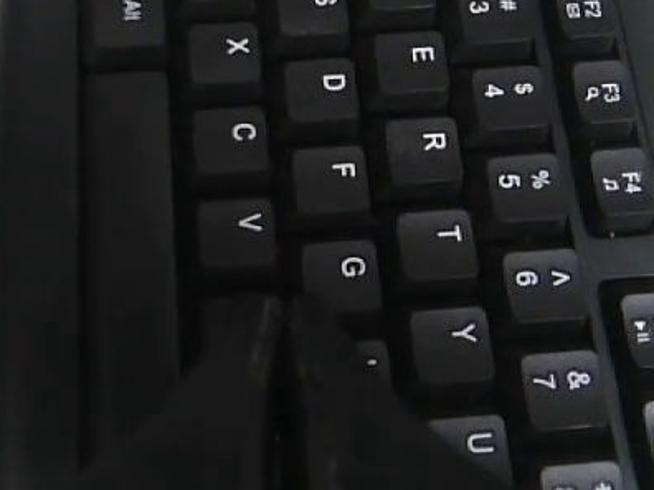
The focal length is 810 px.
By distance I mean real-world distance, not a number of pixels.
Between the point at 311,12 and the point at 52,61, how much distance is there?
55 mm

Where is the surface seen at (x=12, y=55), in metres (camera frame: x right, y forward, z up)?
(-0.066, 0.165, 0.040)

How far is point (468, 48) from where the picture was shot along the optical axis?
0.555 ft

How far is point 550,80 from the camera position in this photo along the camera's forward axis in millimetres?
171

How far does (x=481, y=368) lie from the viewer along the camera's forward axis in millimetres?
154

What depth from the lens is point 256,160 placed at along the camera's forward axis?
0.159m

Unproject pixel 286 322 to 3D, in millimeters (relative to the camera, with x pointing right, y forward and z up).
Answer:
(-5, 107, -10)

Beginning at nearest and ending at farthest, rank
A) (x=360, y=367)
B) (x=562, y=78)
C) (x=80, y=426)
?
(x=360, y=367) → (x=80, y=426) → (x=562, y=78)

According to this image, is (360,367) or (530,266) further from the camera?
(530,266)

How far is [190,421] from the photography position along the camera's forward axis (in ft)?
0.264

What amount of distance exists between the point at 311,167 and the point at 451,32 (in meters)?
0.043

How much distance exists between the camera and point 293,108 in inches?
6.38

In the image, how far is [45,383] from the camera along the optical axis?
0.150m

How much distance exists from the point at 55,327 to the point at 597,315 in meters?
0.103

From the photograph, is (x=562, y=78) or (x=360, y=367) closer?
(x=360, y=367)

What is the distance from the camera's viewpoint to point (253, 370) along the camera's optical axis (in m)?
0.093

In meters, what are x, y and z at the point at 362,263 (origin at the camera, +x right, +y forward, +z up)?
(0.007, 0.157, -0.003)

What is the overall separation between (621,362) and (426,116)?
59 millimetres

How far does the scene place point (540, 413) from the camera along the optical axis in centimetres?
15.3

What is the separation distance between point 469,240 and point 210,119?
56mm

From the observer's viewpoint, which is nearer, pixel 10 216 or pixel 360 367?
pixel 360 367

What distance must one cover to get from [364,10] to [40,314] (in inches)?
3.52

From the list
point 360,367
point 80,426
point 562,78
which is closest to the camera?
point 360,367
